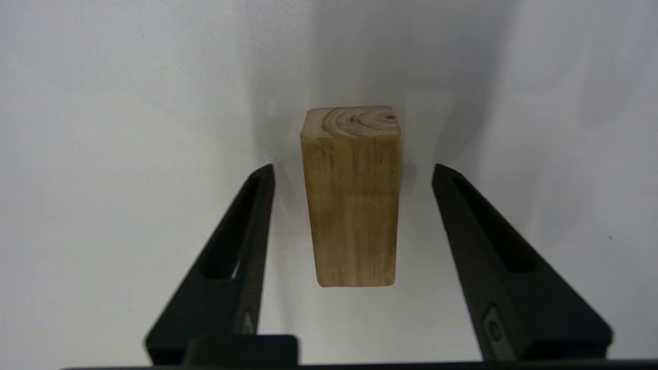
> Estimate, in the real 3D scene, the distance from the arch block @ x=352, y=197 to point x=589, y=170. Report lengths in cm. Answer in JSON.
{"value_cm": 9.7}
> I want to know how far point x=589, y=170 is from the camera. Report lengths in cm. Answer in JSON.
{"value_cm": 12.7}
> Find the distance between point x=547, y=55 and point x=182, y=60. Report lengths in cm. Answer in JSON.
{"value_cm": 11.9}
